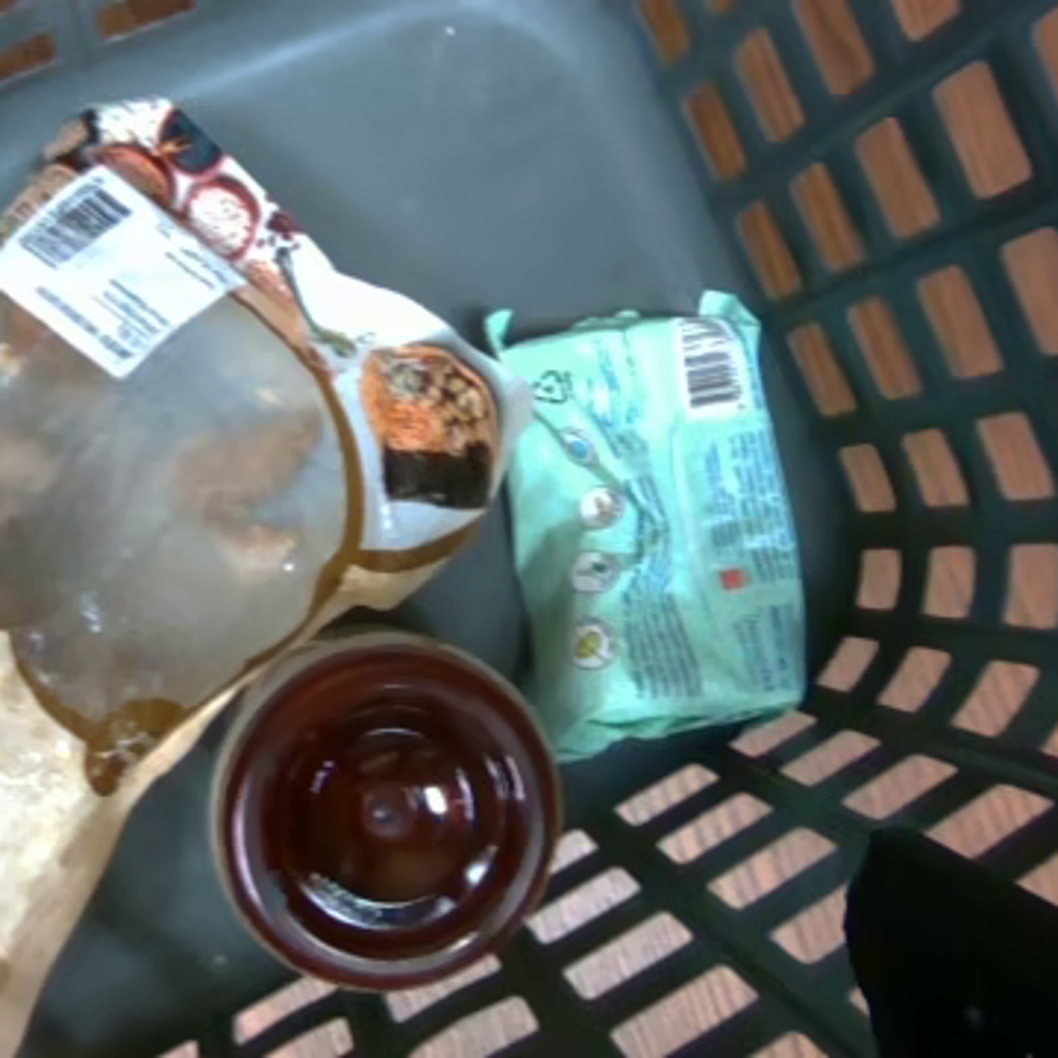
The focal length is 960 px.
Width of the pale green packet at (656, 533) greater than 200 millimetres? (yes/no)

No.

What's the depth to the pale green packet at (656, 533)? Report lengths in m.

About 0.244 metres.

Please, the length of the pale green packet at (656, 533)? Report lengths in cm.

About 10.8 centimetres.

